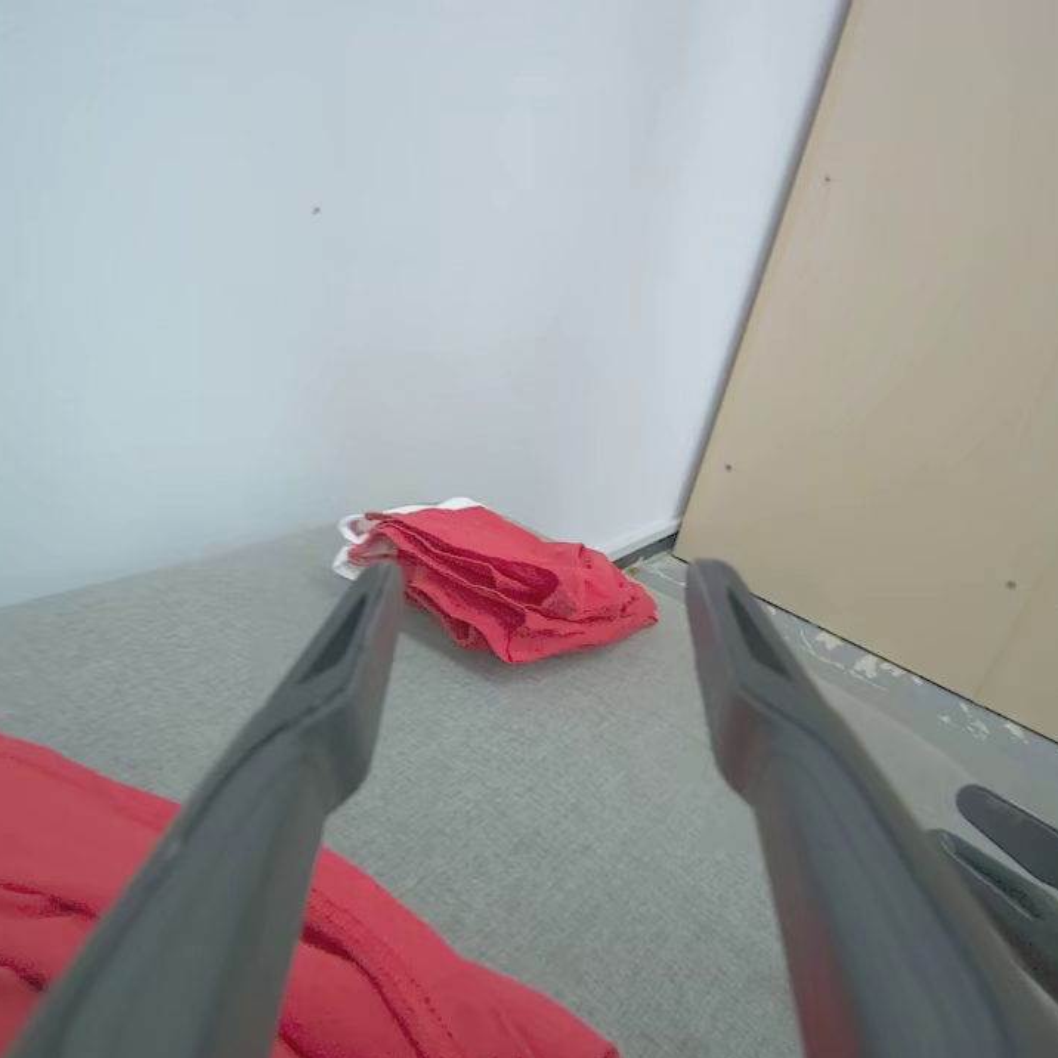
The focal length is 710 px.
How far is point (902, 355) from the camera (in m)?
1.253
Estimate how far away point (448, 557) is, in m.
0.385
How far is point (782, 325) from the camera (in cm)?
132.9
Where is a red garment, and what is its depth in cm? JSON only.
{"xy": [531, 596], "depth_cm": 38.2}
